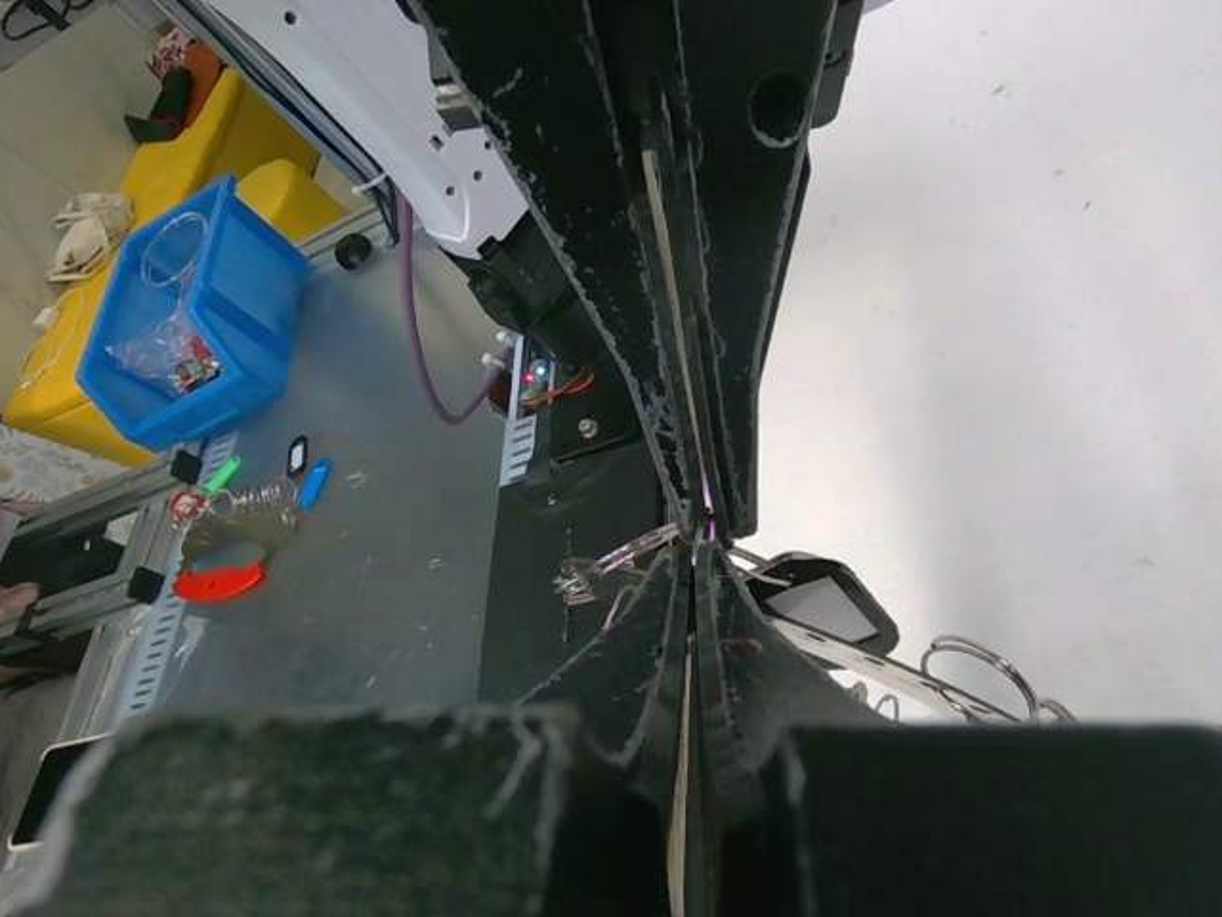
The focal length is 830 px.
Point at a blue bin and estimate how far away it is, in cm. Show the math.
Pixel: (243, 295)
Endpoints: (102, 409), (286, 240)
Apparent span = sqrt((286 - 102)**2 + (409 - 240)**2) = 250 px
Actual span ~ 24.4 cm
Depth = focal length * actual span / apparent span = 830 * 24.4 / 250 = 81.0 cm
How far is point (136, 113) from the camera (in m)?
2.805
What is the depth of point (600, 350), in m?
0.597
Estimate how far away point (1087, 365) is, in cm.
43.9
